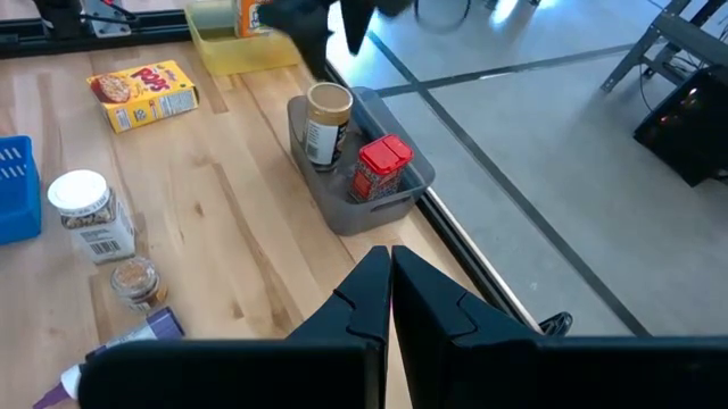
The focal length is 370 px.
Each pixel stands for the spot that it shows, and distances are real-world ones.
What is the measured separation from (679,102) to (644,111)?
0.52m

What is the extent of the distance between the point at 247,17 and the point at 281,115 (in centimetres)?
16.9

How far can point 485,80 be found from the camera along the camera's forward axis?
2437 millimetres

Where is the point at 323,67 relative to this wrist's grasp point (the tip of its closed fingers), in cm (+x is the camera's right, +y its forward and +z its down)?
(-5.1, 28.6, -16.4)

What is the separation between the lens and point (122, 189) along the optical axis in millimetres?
461

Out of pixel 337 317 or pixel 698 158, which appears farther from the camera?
pixel 698 158

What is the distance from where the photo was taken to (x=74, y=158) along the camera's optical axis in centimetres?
47.2

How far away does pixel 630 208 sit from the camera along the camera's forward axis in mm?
1962

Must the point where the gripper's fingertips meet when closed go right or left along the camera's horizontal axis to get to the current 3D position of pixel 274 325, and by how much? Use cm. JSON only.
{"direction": "left", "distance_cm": 10.5}

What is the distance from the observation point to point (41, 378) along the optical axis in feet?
1.09

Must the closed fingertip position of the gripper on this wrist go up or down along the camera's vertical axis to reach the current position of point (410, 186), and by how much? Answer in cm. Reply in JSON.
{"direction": "up", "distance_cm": 4.1}

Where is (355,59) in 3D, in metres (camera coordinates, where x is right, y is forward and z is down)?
(-0.038, 2.282, -0.891)

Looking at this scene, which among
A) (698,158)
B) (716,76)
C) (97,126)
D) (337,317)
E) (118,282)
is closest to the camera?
(337,317)

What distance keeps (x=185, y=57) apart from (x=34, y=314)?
1.491 feet

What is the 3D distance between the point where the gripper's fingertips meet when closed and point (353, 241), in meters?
0.38

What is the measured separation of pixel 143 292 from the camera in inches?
13.76

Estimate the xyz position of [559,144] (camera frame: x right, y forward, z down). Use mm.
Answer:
(1166, 2173, -349)

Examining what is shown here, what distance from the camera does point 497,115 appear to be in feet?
7.30

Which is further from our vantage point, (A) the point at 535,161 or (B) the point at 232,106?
(A) the point at 535,161

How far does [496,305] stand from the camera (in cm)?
46.0

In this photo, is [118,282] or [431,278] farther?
[118,282]

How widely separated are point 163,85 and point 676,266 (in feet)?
7.37

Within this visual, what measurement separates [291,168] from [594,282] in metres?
1.61

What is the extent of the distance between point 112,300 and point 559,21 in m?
3.90

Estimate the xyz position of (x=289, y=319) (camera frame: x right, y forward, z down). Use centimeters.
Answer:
(-8.0, 40.7, 12.8)

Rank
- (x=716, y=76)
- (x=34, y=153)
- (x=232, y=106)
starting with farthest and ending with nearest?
(x=716, y=76) → (x=232, y=106) → (x=34, y=153)

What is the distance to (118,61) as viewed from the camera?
59.6 cm
